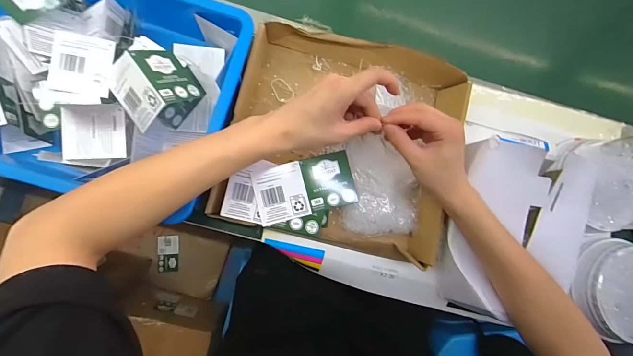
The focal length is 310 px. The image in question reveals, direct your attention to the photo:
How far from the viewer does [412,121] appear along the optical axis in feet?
1.155

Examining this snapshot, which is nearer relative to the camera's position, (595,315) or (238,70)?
(238,70)

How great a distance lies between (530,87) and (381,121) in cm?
128.2

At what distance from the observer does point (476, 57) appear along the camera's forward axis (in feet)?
5.152

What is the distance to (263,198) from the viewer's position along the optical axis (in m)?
0.389

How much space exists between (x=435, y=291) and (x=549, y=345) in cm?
14.5

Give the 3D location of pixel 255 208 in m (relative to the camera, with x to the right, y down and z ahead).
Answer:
(-0.076, 0.038, 0.389)

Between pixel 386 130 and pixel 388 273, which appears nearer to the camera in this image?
pixel 386 130

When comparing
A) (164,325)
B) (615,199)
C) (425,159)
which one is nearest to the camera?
(425,159)

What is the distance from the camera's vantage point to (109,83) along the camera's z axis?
0.376 m

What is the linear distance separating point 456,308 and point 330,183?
0.276 metres

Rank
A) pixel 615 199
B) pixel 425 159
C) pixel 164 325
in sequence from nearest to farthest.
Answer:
pixel 425 159 → pixel 615 199 → pixel 164 325

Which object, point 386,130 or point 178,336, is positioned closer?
point 386,130

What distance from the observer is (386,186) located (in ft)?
1.443

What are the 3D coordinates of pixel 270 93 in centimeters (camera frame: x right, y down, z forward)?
(-6.8, -12.6, 46.1)

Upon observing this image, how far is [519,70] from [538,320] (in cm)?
133.0

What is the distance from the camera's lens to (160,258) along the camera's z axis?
1.122 m

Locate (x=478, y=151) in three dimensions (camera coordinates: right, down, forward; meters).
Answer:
(0.215, -0.035, 0.411)

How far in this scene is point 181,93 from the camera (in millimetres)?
368

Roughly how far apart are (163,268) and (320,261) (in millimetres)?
888

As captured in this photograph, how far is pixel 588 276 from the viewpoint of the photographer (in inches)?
17.54

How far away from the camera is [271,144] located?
1.094 ft

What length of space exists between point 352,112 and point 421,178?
11.7 centimetres
